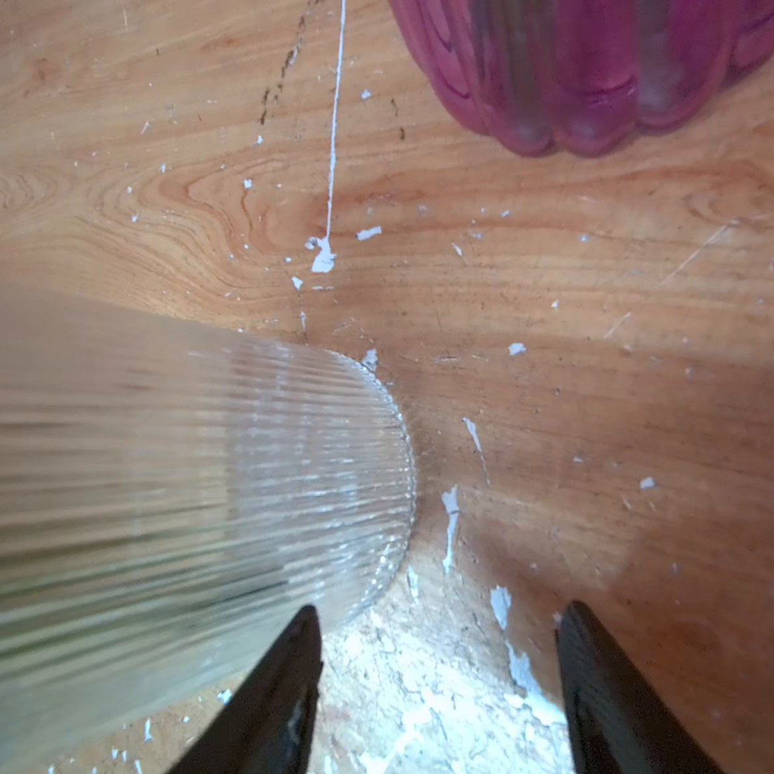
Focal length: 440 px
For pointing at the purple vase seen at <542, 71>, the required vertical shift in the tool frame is up.
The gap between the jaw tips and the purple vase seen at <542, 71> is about 12 cm.
